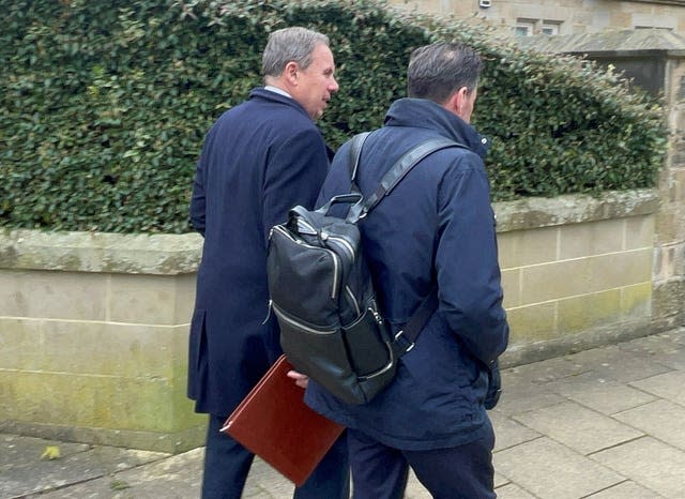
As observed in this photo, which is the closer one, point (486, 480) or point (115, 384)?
point (486, 480)

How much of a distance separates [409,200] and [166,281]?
194 centimetres

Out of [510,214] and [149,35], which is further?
[510,214]

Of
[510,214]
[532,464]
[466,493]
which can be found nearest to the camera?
[466,493]

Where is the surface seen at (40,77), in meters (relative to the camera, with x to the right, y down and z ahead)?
(-1.44, -0.82, 3.89)

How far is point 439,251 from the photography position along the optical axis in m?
2.12

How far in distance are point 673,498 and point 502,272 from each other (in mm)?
1761

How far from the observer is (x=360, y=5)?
420 cm

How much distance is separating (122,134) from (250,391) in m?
1.70

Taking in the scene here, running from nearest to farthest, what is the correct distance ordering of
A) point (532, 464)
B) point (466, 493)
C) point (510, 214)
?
1. point (466, 493)
2. point (532, 464)
3. point (510, 214)

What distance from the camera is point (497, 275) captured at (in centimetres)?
215

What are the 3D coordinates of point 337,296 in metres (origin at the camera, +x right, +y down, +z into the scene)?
(-0.01, 0.12, 2.10)

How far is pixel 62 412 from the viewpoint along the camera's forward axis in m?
3.99

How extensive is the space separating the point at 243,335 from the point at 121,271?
1.29 m

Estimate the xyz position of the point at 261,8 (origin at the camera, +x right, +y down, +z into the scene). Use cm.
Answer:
(-39, -116, 395)

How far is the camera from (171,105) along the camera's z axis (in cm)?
388

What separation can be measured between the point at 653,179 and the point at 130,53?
3.55m

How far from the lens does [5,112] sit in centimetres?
390

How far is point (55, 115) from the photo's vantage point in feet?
12.9

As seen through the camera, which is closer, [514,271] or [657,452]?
[657,452]

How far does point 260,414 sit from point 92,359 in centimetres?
166

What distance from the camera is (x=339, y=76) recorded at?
4.27m

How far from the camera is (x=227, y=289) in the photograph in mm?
2748
